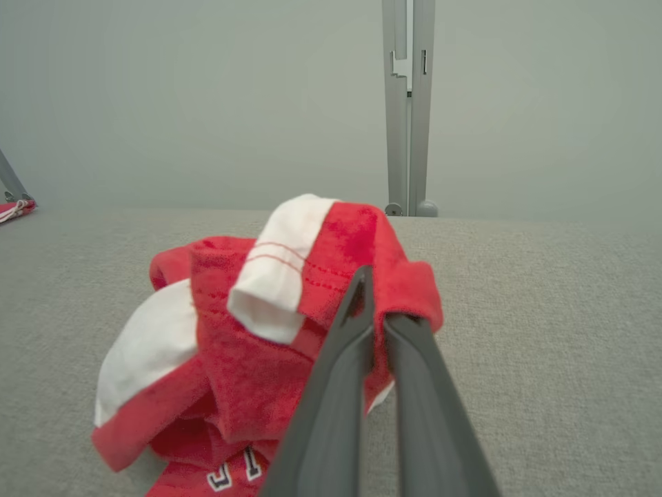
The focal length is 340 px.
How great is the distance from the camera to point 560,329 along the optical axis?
0.705 feet

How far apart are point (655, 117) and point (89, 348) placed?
29.18 inches

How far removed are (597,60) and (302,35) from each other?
446mm

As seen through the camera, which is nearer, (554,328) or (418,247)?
(554,328)

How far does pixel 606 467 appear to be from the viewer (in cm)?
14.8

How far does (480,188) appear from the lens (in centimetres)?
60.9

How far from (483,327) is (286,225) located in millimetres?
177

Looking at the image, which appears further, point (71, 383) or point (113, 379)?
point (71, 383)

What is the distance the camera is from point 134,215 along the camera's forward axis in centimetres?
44.8

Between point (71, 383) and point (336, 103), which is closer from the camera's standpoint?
point (71, 383)

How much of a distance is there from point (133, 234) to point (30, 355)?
0.166m

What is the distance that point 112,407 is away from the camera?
12.7 centimetres

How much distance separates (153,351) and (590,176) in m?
0.669

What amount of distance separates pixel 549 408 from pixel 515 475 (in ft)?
0.143

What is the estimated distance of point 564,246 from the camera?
29.6 cm

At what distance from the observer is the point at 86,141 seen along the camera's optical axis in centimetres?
79.0

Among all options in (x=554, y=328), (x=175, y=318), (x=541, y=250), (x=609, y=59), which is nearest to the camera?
(x=175, y=318)

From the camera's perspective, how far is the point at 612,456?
0.495 feet

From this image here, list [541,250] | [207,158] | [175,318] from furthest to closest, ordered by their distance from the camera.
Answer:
[207,158] → [541,250] → [175,318]

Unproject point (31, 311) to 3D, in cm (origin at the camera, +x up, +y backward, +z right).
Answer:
(-5.2, -29.6, -24.4)

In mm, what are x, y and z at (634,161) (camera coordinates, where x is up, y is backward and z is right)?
(142, -498, 495)

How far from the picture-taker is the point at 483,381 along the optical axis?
0.192m

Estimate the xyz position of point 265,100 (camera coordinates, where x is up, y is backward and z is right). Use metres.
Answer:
(0.265, -0.622, -0.116)
